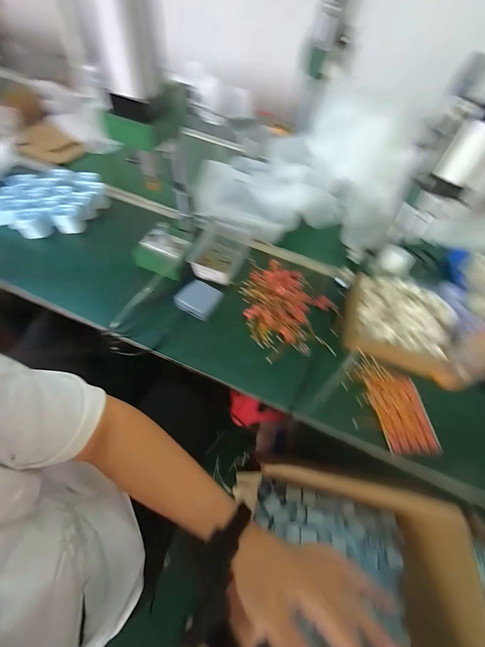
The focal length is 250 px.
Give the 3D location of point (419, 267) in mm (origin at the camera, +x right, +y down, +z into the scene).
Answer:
(535, -171, 768)

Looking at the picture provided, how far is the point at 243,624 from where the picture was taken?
0.364 metres

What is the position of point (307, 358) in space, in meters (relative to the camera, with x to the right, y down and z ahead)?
(0.141, 0.076, 0.553)

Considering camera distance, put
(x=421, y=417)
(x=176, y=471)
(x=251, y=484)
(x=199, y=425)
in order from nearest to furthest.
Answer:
(x=176, y=471) < (x=421, y=417) < (x=251, y=484) < (x=199, y=425)

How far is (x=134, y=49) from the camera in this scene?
4.127 ft

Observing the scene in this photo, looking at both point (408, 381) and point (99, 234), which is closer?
point (408, 381)

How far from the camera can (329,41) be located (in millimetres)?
778

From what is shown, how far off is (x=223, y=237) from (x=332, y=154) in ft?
1.708

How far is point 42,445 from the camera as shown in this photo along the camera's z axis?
0.281 m

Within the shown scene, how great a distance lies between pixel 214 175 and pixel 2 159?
27.77 inches

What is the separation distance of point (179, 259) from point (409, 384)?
1.929 feet

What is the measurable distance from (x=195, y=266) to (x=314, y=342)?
0.328m

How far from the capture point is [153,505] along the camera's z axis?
343 mm

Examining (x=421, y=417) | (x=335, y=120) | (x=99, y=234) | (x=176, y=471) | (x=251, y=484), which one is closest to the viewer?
(x=176, y=471)

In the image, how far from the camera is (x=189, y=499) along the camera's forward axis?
0.345m

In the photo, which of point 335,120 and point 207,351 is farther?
point 335,120

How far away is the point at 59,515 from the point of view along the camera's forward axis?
31.2cm

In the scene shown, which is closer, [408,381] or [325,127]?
[408,381]

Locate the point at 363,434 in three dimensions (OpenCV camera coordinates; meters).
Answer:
(0.230, 0.211, 0.484)

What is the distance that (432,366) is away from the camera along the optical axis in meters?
0.528

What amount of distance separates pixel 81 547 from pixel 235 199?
78.9cm

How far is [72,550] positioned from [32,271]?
67.9 centimetres

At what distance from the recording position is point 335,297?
0.659 metres
